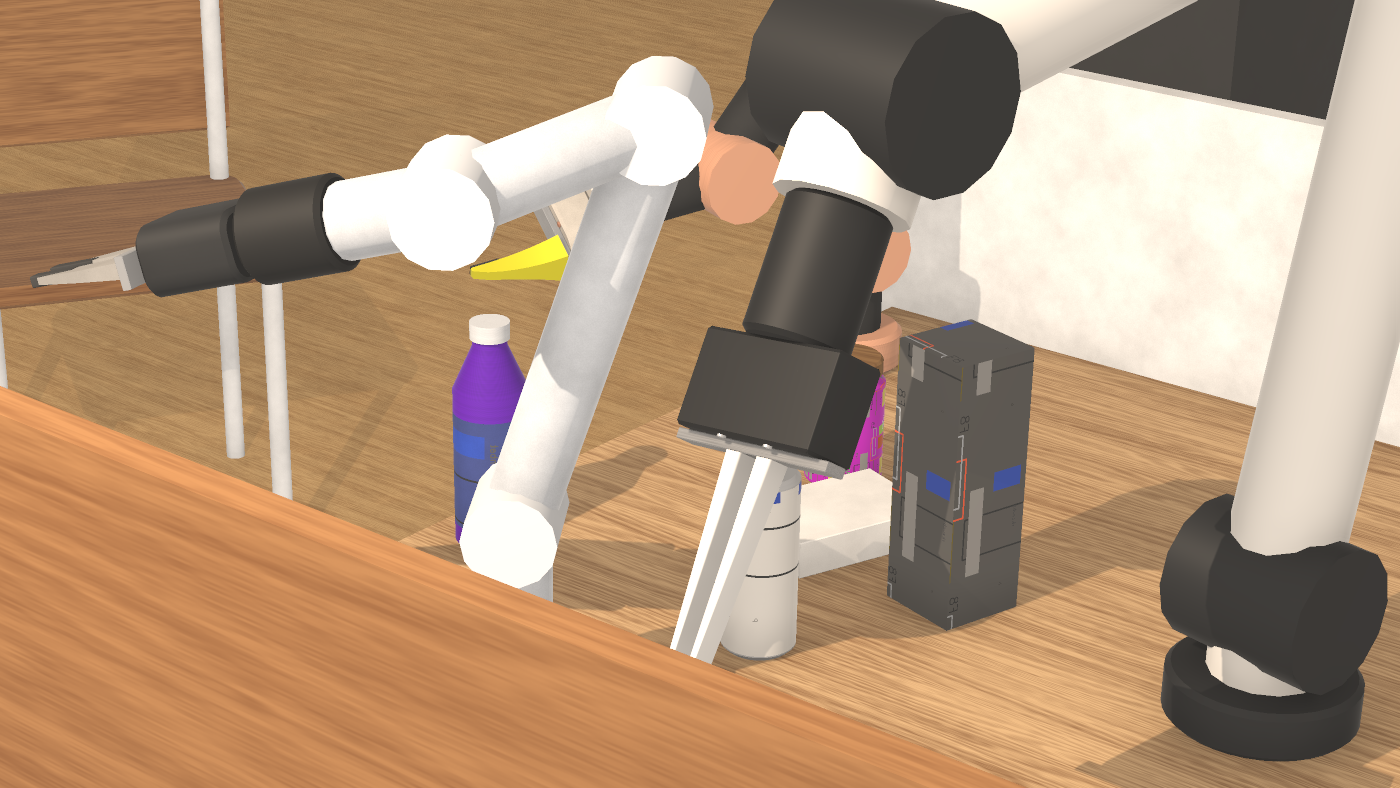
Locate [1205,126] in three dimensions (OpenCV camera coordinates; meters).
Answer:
(0.426, -0.225, 2.142)

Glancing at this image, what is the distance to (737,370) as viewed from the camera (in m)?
1.337

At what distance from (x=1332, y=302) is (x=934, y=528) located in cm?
34.3

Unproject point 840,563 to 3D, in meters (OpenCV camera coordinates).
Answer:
(0.104, 0.126, 1.890)

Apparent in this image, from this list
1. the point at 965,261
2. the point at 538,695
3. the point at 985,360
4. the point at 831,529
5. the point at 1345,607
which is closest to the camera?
the point at 538,695

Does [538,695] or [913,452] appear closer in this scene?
[538,695]

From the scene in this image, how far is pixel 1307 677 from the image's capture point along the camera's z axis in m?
1.621

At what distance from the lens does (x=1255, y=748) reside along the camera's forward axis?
163.8 centimetres

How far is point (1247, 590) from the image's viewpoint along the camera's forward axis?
162.1 centimetres

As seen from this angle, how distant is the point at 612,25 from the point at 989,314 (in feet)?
14.241

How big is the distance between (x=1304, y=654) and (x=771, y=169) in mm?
678

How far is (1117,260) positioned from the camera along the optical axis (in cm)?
223.5

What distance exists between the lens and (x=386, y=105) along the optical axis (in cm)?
584.8

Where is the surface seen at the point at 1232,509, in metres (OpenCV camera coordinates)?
(0.348, 0.075, 1.659)

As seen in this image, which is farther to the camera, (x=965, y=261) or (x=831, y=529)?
(x=965, y=261)

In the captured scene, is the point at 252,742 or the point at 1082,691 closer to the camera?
the point at 252,742

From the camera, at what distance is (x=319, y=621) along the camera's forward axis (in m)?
0.990

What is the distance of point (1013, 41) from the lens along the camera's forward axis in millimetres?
1349

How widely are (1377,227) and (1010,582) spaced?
1.321 ft

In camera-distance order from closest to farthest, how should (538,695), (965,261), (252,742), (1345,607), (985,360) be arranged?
(538,695) < (252,742) < (1345,607) < (985,360) < (965,261)

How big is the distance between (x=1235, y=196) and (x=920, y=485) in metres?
0.517

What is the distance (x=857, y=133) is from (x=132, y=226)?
2480 millimetres

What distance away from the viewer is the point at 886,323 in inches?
89.23
